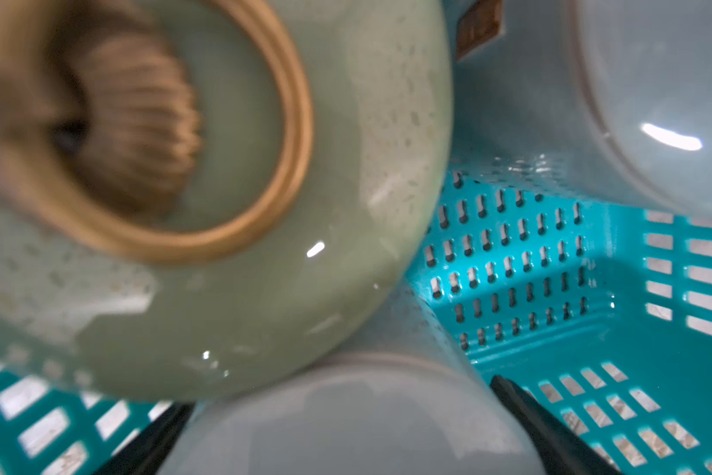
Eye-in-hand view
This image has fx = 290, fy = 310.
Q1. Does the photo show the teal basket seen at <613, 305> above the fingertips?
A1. Yes

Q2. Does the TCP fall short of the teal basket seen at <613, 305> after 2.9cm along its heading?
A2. Yes

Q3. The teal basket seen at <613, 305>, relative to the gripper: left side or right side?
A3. right

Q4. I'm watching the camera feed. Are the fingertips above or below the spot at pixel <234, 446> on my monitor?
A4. Above

